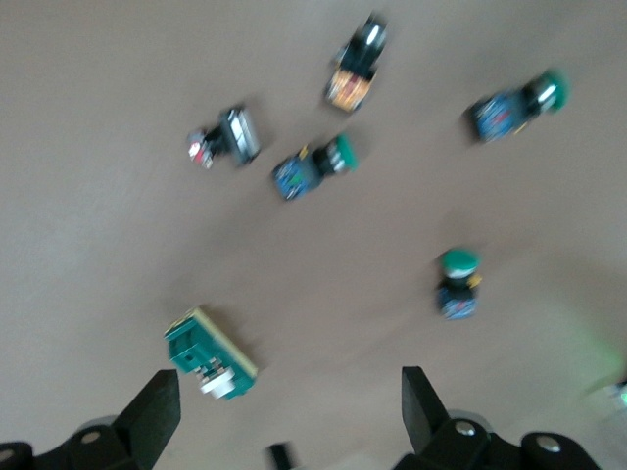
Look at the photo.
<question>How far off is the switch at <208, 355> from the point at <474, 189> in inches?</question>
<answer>13.6</answer>
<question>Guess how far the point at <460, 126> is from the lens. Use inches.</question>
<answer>14.8</answer>
